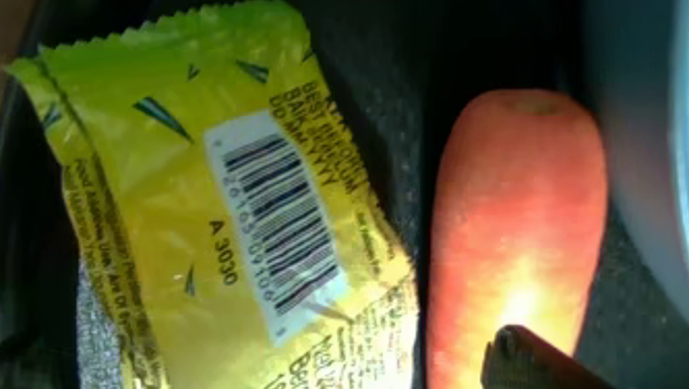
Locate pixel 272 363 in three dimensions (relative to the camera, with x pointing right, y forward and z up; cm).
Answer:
(-1.1, 9.8, -2.4)

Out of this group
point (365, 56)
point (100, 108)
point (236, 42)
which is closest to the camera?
point (100, 108)

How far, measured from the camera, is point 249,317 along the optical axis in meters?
0.095

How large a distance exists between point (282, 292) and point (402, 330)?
0.033 metres

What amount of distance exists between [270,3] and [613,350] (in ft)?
0.413

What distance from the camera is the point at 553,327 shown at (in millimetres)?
129

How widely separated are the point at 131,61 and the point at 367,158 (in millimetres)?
61

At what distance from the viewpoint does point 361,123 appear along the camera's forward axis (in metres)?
0.135

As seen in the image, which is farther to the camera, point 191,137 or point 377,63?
point 377,63

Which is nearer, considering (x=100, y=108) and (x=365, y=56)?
(x=100, y=108)

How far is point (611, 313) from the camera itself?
176 millimetres

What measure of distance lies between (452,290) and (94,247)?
2.85 inches

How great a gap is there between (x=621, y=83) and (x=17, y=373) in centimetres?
9.8

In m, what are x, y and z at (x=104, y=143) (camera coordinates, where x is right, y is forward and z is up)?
(-0.029, 0.080, 0.006)

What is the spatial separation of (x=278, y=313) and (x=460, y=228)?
42mm

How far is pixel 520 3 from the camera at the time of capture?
0.138 metres

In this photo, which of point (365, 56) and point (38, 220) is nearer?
point (38, 220)

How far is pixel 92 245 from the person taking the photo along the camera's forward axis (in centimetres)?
8.1

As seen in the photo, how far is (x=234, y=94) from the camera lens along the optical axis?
0.099 m

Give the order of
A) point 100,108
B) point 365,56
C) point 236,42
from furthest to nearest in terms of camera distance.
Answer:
point 365,56
point 236,42
point 100,108

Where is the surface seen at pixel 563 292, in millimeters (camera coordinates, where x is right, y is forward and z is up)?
(38, 126, -17)

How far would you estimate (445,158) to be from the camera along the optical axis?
0.128m

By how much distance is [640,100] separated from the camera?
0.107 m
